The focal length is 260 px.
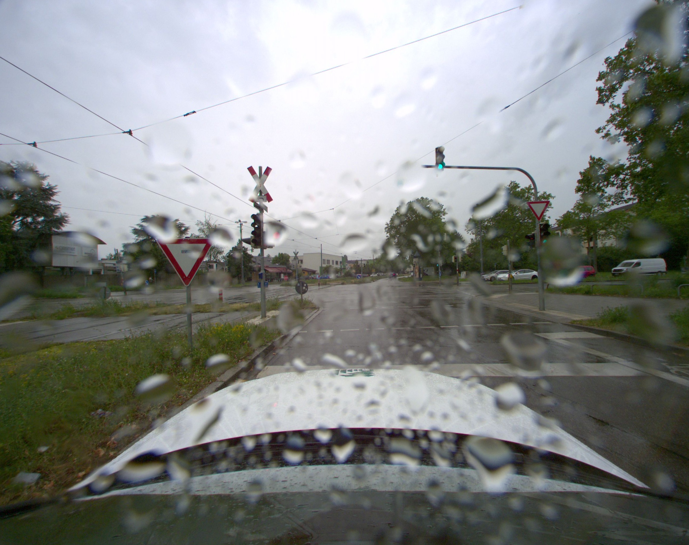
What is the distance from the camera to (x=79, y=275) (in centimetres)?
4022

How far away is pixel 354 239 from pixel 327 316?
27537 mm

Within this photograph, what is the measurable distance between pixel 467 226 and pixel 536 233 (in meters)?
9.46

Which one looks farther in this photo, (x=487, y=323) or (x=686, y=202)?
(x=686, y=202)

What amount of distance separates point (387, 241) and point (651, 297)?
149 ft

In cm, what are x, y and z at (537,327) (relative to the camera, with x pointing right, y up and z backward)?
(489, -146, -671)

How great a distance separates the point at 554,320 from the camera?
773 cm

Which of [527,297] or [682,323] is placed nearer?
[682,323]

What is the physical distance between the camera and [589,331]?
248 inches

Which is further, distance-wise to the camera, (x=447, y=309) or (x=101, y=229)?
(x=447, y=309)

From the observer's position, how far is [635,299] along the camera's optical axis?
393 inches

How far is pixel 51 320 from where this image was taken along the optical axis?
943cm

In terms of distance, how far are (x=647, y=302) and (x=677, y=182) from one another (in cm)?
708

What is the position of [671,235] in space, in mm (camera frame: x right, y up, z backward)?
(52023, 5673, -41634)

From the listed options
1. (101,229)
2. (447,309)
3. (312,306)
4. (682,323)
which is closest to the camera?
(101,229)

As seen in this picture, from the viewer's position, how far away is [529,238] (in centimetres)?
3956

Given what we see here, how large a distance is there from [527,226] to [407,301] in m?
33.8

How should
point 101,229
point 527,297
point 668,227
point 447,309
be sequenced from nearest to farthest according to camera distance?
point 101,229 → point 447,309 → point 527,297 → point 668,227

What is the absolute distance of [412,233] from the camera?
49.4 m

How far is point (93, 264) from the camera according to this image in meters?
46.9

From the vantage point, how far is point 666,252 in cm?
4840

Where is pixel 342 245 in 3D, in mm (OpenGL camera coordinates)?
(-911, 3525, -36232)

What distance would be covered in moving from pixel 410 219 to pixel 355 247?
22725 millimetres
